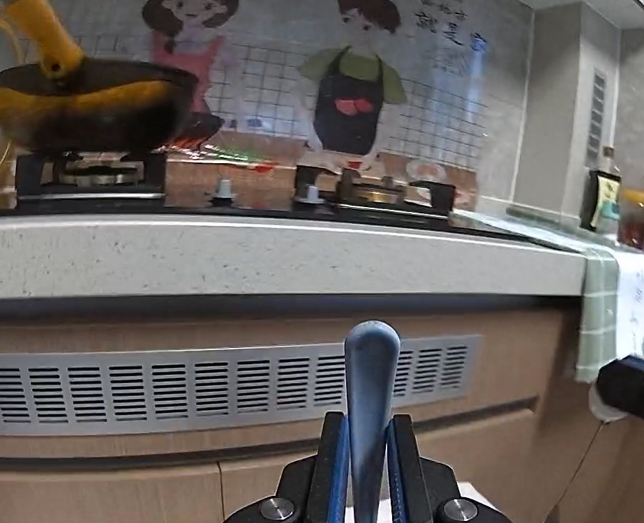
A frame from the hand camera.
### Given 300 mm, is the spot at pixel <462, 328> nearer the camera than that?
No.

### How far from the camera would you say the spot at pixel <538, 302> is, in millimeters? A rough figure will do.
About 489 mm.

### Camera-to-spot at pixel <249, 274> range, in millimeters? A rough figure will do.
About 323 mm.

### What distance is there between the spot at pixel <538, 302> and the spot at pixel <171, 404>, in millimeters? A rough figure will do.
About 435 mm.

### From this vantage point, how far off is the spot at pixel <171, 404>, in millimeters? A rough figure will do.
About 344 mm.

### Tell me the distance from the viewpoint to the spot at pixel <370, 312>. [millimeters] A rough figure will do.
About 400 mm.

### I want to know how far the spot at pixel <243, 325> is from the camera. [millimeters] A rough figure will do.
About 356 mm.

